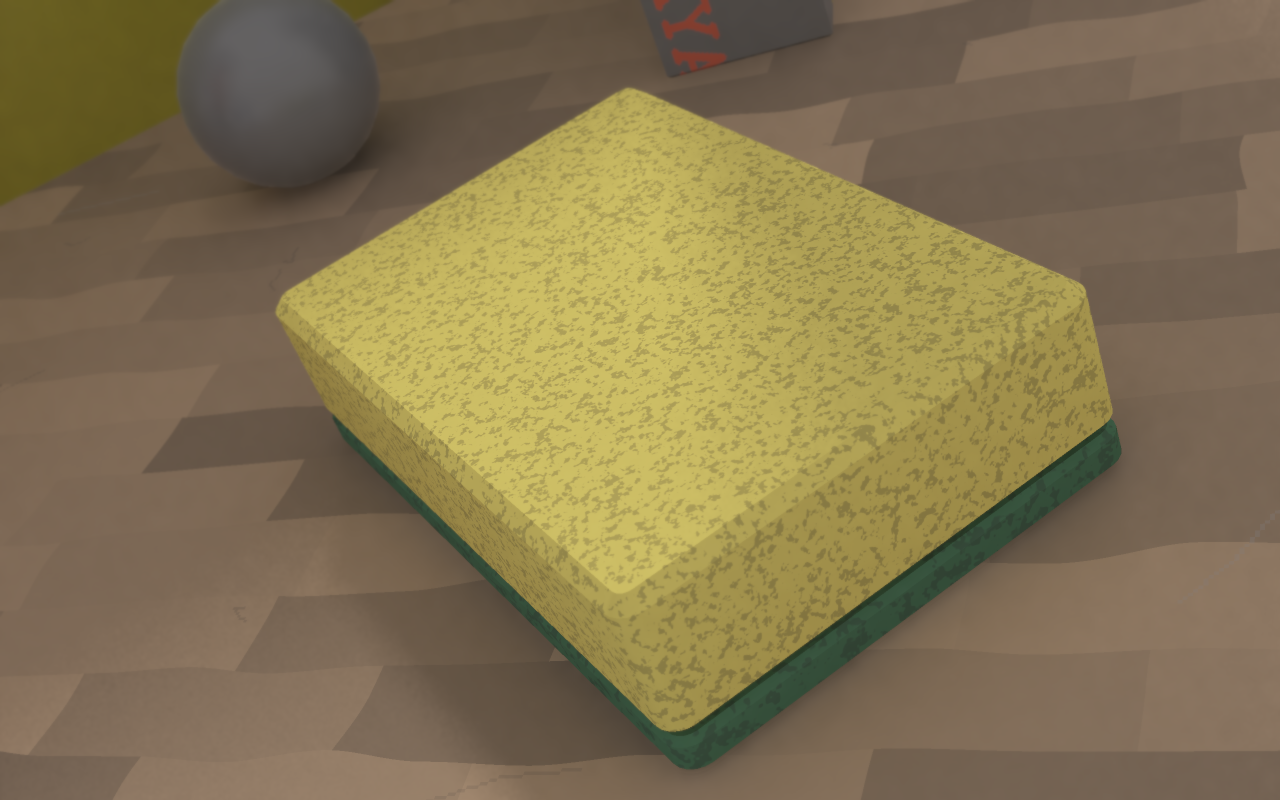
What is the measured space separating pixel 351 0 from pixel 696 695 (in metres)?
0.296

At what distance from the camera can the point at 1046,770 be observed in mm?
206

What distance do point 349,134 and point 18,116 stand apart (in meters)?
0.108

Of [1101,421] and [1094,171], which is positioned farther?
[1094,171]

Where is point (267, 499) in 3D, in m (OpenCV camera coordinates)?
(-0.062, 0.017, 0.303)

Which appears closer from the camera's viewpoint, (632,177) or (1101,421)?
(1101,421)

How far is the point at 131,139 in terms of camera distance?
1.489ft

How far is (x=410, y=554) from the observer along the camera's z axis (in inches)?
10.95

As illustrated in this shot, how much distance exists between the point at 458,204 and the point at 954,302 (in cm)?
9.9

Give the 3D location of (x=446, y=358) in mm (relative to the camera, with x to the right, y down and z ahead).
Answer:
(-28, -6, 262)

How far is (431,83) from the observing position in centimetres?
42.0

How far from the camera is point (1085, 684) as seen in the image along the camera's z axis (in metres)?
0.214

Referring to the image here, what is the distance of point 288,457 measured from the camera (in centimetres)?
31.2

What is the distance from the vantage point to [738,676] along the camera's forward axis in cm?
21.9

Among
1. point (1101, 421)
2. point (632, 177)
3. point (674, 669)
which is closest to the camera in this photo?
point (674, 669)

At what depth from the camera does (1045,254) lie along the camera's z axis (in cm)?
28.6

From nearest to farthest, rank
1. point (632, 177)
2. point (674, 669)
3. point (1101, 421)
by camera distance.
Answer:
1. point (674, 669)
2. point (1101, 421)
3. point (632, 177)

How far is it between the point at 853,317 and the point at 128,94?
0.890ft

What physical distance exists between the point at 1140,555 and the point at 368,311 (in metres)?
0.122

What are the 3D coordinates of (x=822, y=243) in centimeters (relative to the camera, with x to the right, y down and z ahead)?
(2.6, -2.2, 25.3)

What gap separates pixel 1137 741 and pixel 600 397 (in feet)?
0.267

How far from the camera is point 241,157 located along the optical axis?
37.7 centimetres

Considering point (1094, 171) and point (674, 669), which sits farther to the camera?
point (1094, 171)
